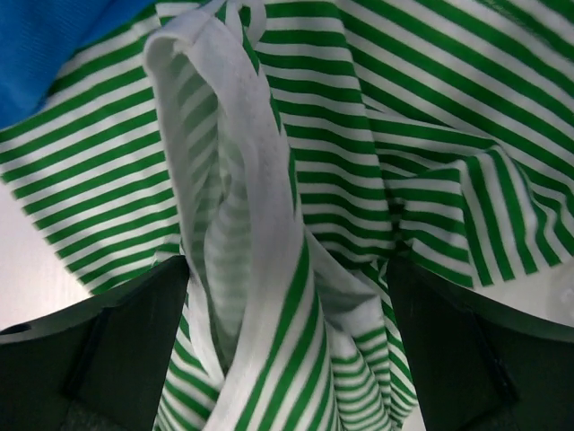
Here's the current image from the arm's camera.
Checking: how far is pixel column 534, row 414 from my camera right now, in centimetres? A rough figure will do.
The camera sees pixel column 534, row 414 at a depth of 7 centimetres.
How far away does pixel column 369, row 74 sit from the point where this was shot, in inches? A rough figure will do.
From the viewpoint of this photo, pixel column 369, row 74 is 6 inches away.
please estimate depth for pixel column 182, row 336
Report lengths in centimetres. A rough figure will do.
Pixel column 182, row 336 lies at roughly 16 centimetres from the camera.
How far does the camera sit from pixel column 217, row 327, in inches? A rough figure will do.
Pixel column 217, row 327 is at a depth of 6 inches.
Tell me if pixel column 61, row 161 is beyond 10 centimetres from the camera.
yep
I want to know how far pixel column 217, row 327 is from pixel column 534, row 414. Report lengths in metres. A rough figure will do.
Straight-line distance, pixel column 217, row 327 to pixel column 534, row 414: 0.12 metres.
